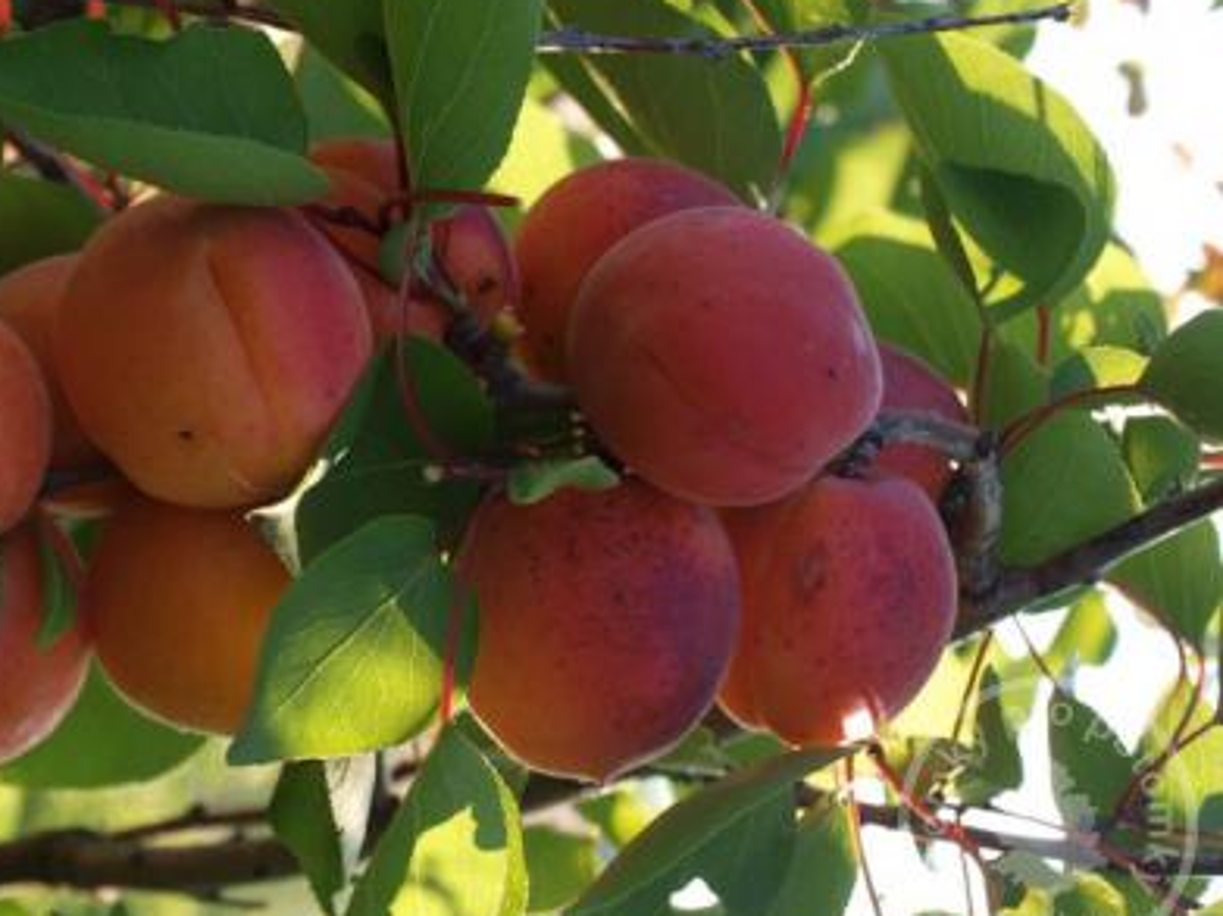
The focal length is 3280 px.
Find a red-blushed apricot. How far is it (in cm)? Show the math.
Position in the image: (211, 348)
Edges: (157, 198), (264, 501)
Apparent size = sqrt((264 - 157)^2 + (501 - 198)^2) = 321 px
Physical size ≈ 4.9 cm
Distance from the camera = focal length * physical size / apparent size = 3280 * 4.9 / 321 = 50.1 cm
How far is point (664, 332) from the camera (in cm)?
50.9
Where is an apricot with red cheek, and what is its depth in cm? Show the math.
Position in the image: (724, 357)
Edges: (586, 279), (858, 432)
Apparent size = sqrt((858 - 586)^2 + (432 - 279)^2) = 312 px
Physical size ≈ 4.9 cm
Distance from the camera = focal length * physical size / apparent size = 3280 * 4.9 / 312 = 51.5 cm
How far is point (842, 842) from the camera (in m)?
0.58
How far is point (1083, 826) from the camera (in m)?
0.61
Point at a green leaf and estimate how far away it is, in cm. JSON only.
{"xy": [151, 107], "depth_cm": 49.0}
